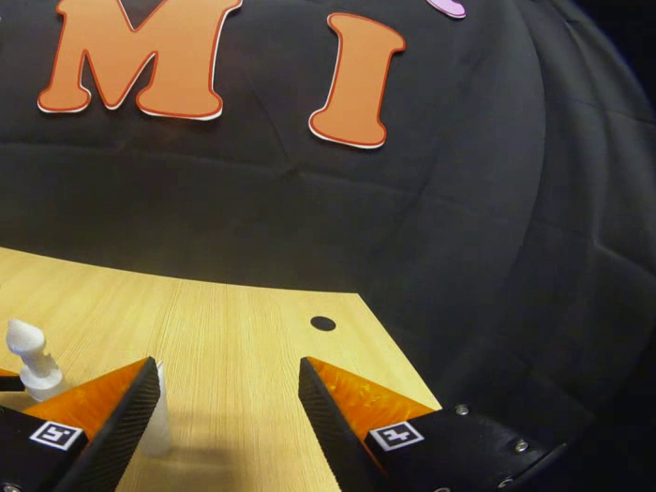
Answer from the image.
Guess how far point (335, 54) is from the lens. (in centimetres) 45.0
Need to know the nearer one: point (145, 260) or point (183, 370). point (183, 370)
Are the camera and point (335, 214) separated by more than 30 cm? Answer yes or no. Yes
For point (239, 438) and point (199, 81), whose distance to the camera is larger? point (199, 81)
